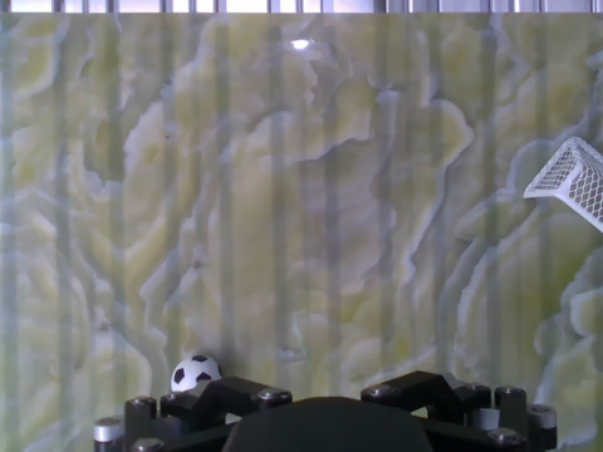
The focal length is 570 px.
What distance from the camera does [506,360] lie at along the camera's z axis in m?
0.417

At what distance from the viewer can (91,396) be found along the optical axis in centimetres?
43.1

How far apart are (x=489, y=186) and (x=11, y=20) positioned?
1.227 feet

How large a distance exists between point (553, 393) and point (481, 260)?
113mm

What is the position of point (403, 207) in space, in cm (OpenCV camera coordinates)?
(7.7, -1.4, 42.0)

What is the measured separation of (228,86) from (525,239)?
0.250m

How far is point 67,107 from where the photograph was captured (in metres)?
0.431

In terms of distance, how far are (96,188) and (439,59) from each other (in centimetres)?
27.2

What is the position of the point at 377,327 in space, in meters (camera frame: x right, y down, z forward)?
(0.057, 0.075, 0.421)

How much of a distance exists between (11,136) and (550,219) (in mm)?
403

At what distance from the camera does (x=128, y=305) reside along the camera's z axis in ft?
1.410

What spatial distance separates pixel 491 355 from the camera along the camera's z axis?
1.369 feet

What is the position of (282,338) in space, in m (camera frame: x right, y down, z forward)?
(-0.014, 0.084, 0.425)

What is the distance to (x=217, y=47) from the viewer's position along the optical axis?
425mm

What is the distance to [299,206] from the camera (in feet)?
1.390

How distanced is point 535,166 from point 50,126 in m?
0.360

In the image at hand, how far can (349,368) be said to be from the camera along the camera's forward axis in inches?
16.62

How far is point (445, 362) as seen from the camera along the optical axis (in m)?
0.418
